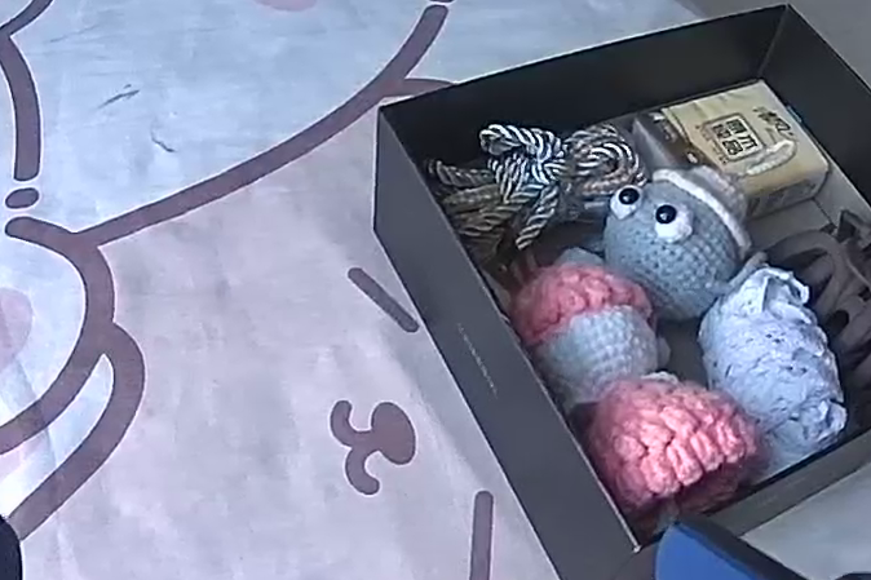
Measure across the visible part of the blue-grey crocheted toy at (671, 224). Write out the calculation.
Real size ≈ 4.9 cm
Edge pixels: (634, 186), (730, 284)
Size in the image = √((730 - 634)² + (284 - 186)²) = 137 px
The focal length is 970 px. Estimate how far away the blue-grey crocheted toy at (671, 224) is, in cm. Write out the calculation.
Depth = focal length · real size / size in the image = 970 · 4.9 / 137 = 34.7 cm
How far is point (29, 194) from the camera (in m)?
0.40
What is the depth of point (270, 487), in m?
0.33
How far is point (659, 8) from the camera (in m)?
0.47
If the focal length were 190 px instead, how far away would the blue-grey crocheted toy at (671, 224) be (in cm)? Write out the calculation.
Depth = focal length · real size / size in the image = 190 · 4.9 / 137 = 6.8 cm
